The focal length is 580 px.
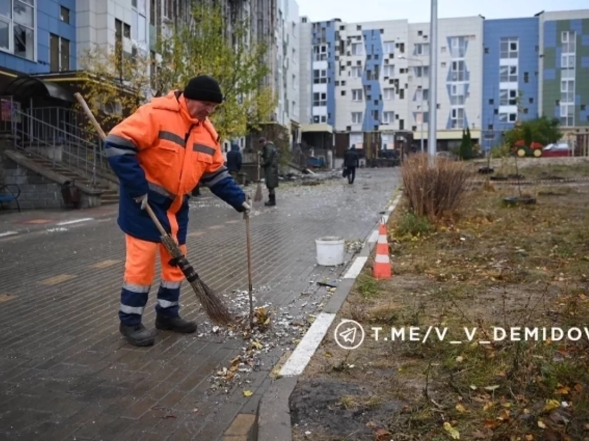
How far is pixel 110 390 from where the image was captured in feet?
12.8

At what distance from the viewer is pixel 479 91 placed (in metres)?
69.2

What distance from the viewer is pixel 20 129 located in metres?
20.0

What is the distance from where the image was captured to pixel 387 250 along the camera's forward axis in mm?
7166

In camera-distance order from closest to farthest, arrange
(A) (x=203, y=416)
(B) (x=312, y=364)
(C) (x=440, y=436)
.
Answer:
(C) (x=440, y=436)
(A) (x=203, y=416)
(B) (x=312, y=364)

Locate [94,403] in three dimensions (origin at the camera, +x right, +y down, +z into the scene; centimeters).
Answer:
(-127, 117, 369)

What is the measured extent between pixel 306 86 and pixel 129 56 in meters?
48.3

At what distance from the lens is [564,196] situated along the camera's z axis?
17199 mm

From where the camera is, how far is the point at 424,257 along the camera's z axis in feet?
27.0

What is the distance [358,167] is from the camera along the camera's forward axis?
191 feet

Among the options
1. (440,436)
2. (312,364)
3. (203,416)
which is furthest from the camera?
(312,364)

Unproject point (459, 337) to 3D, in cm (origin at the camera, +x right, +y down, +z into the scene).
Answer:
(127, 91, 450)

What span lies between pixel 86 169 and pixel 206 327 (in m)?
15.5

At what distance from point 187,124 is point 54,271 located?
420 centimetres

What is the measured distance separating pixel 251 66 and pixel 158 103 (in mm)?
21207

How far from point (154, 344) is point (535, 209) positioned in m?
11.2

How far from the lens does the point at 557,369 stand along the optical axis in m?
3.58

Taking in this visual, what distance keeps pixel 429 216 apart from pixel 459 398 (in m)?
7.84

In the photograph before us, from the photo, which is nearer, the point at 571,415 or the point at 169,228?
the point at 571,415

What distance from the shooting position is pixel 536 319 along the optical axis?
4.94 m

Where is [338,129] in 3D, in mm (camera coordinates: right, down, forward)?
(5593, -11473, 73383)

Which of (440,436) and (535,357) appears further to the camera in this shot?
(535,357)

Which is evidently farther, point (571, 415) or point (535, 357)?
point (535, 357)
